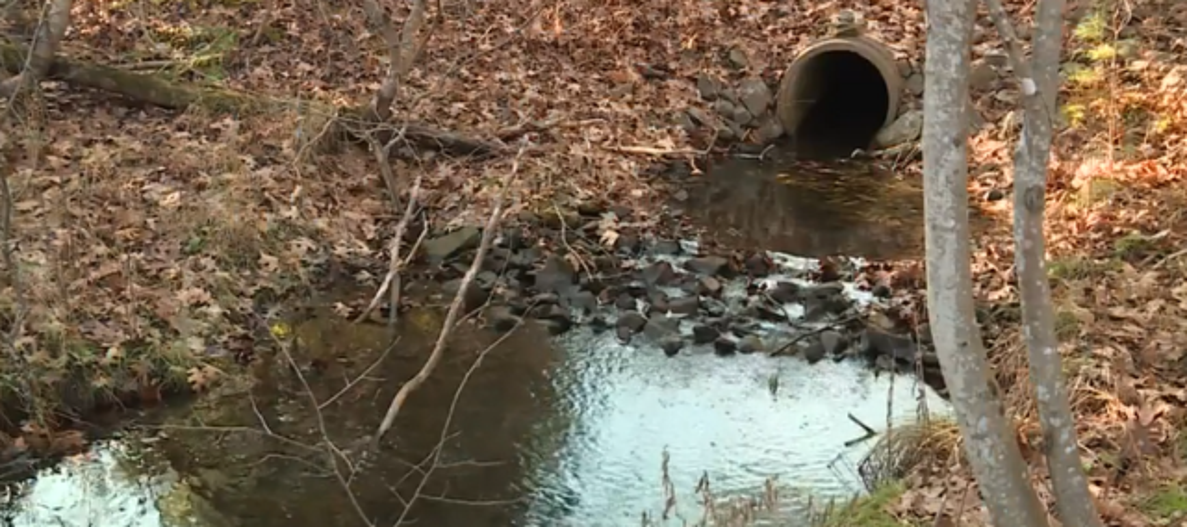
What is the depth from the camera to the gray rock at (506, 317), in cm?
946.5
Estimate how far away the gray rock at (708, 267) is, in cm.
1046.9
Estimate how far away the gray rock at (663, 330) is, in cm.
930.1
